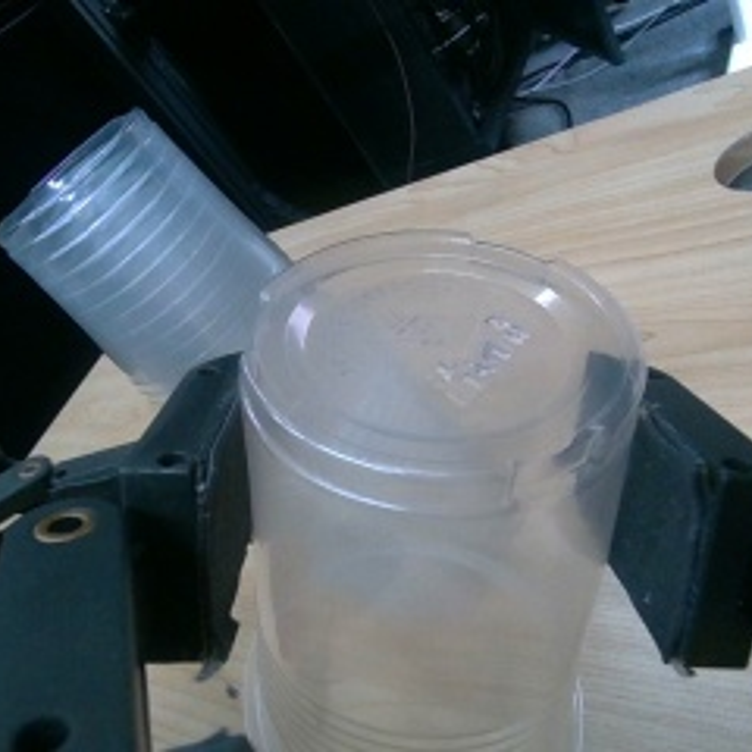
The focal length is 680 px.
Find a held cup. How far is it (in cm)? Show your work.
Location: (136, 258)
Edges: (82, 326), (218, 190)
Apparent size = sqrt((218 - 82)^2 + (326 - 190)^2) = 192 px
True size: about 4.8 cm
Depth = focal length * true size / apparent size = 680 * 4.8 / 192 = 17.0 cm
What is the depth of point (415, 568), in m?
0.080
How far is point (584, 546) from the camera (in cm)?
8.6
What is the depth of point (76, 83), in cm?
132.5
